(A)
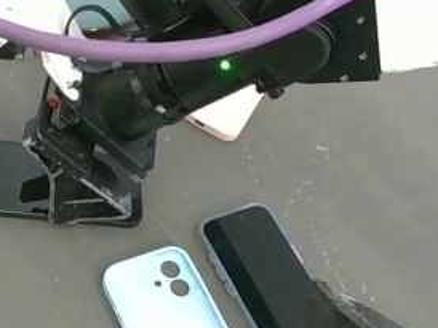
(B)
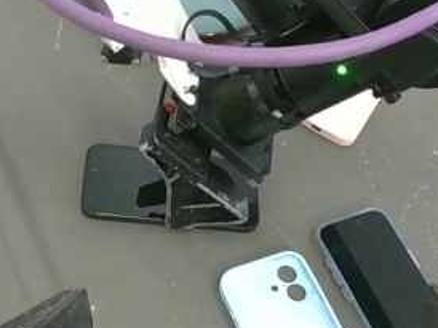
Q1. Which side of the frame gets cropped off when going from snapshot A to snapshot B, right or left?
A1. right

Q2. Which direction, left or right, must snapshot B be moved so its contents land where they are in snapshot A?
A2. left

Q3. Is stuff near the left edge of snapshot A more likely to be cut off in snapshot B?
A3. no

